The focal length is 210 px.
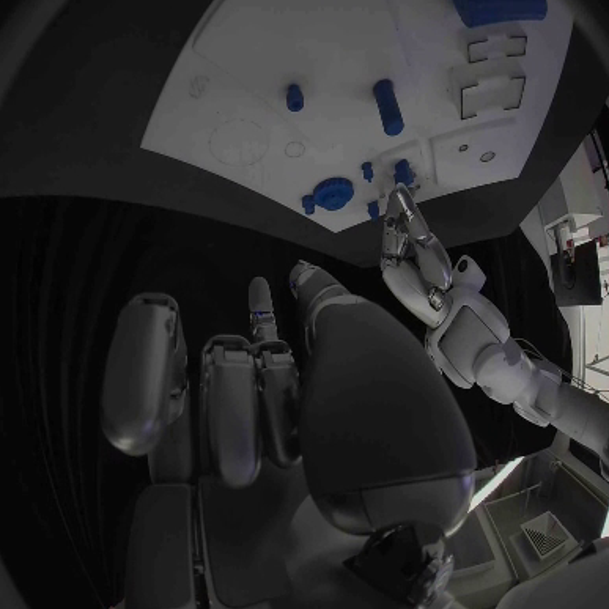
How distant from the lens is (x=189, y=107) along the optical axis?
0.452ft

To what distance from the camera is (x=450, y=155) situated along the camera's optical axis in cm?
21.4

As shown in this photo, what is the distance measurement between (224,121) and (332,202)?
0.19 m

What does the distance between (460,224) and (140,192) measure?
67.1 cm

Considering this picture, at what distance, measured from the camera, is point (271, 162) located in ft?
0.76

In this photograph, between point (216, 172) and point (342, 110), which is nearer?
point (342, 110)

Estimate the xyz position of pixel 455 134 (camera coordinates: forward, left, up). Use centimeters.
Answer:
(18.3, -17.6, 16.5)

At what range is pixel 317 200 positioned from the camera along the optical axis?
12.04 inches

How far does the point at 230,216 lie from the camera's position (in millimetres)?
341

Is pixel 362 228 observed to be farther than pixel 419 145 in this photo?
Yes

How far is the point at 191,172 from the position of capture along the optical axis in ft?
0.72

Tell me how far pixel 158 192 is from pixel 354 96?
0.826 ft

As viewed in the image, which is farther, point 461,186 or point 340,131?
point 461,186

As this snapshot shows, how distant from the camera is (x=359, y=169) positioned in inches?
10.41

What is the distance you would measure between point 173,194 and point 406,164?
1.011 ft

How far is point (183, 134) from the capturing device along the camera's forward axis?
0.16m

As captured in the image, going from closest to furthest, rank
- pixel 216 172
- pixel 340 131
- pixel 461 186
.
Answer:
pixel 340 131
pixel 216 172
pixel 461 186

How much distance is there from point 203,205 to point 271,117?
172 mm

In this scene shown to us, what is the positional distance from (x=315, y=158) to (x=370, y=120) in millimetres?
84

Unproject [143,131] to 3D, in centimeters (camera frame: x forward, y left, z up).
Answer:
(14.4, 15.3, 13.6)

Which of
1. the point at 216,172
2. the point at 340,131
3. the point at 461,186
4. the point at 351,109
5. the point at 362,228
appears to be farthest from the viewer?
the point at 362,228

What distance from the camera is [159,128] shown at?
144mm

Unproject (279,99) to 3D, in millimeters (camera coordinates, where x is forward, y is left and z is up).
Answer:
(142, 20, 133)
